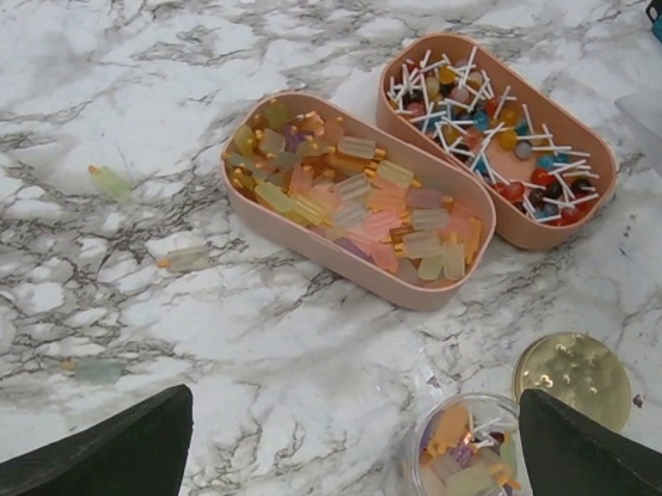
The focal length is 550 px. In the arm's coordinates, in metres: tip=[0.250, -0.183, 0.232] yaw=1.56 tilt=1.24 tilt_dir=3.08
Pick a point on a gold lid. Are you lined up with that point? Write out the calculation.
Gold lid: at (575, 380)
Where the gripper would land if lowered straight down: (321, 482)
Gap right in the picture ~ 0.175 m
Gap up in the picture ~ 0.071 m
Picture right, in the arm's axes = (cos(yaw), sin(yaw)) = (cos(1.56), sin(1.56)) = (0.011, 1.000)
Picture up, in the arm's axes = (-sin(yaw), cos(yaw)) = (-1.000, 0.011)
Move = gap right * picture right + gap up * picture up = 0.175 * (0.011, 1.000) + 0.071 * (-1.000, 0.011) = (-0.069, 0.176) m
Goal = tip + move = (0.250, -0.183) + (-0.069, 0.176) = (0.181, -0.007) m
Length of the move = sqrt((-0.069)**2 + 0.176**2) = 0.189 m
Lined up (within 0.02 m)? 0.189 >= 0.02, so no
